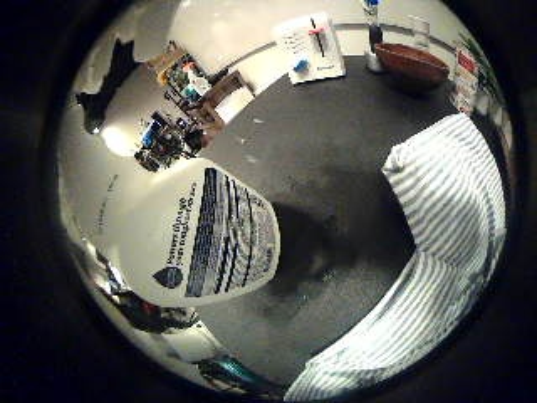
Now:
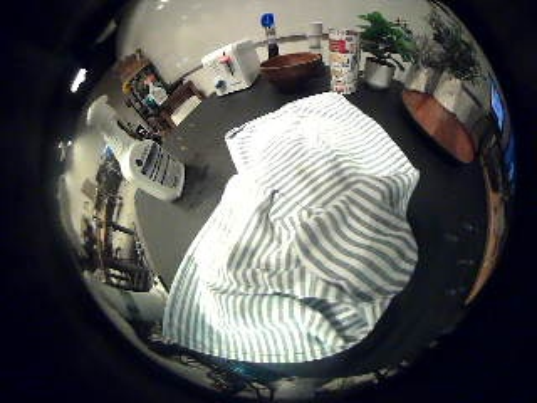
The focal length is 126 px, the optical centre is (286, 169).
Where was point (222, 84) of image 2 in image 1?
[303, 67]
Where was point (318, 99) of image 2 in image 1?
[459, 124]
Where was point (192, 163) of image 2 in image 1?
[284, 200]
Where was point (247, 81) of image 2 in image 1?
[341, 66]
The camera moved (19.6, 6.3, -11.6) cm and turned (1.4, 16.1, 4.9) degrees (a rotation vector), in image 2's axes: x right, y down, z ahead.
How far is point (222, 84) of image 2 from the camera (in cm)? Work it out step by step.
In image 1: (303, 67)
Lens distortion: too large to triangulate
Depth by eye ≈ 40.4 cm
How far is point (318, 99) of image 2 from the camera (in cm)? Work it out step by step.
In image 1: (459, 124)
Lens distortion: too large to triangulate
Depth by eye ≈ 27.4 cm
